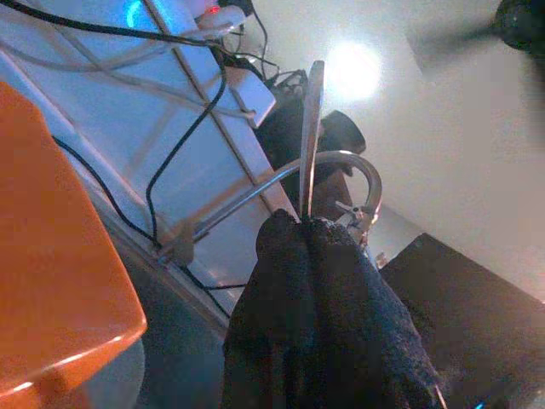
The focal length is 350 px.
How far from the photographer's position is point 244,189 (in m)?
0.596

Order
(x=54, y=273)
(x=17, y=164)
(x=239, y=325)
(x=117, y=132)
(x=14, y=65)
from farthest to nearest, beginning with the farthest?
1. (x=117, y=132)
2. (x=14, y=65)
3. (x=17, y=164)
4. (x=54, y=273)
5. (x=239, y=325)

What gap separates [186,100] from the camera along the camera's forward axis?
1.588 ft

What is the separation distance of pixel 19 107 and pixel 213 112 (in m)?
0.325

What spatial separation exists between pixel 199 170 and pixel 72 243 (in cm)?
39.1

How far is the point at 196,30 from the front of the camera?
1.387 feet

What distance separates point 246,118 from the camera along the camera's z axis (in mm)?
498

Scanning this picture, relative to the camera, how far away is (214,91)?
0.474 metres

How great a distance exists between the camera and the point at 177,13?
1.331ft

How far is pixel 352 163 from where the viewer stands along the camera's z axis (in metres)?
0.503

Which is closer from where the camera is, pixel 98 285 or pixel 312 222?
pixel 312 222

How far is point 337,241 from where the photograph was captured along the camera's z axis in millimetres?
79

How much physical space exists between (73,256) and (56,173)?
57 millimetres

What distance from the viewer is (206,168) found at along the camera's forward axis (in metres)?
0.549

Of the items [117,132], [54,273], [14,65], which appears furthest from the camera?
[117,132]

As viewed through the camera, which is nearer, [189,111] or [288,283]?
[288,283]

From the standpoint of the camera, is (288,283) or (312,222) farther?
(312,222)

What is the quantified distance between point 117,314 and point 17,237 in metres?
0.063

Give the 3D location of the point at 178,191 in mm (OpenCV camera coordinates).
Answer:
(-148, -28, 545)

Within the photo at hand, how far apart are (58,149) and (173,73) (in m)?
0.301

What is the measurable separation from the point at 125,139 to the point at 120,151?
19mm

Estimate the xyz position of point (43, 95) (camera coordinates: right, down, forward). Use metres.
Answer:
(-0.272, -0.136, 0.405)

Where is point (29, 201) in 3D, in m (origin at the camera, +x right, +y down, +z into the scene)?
(-0.119, -0.004, 0.168)
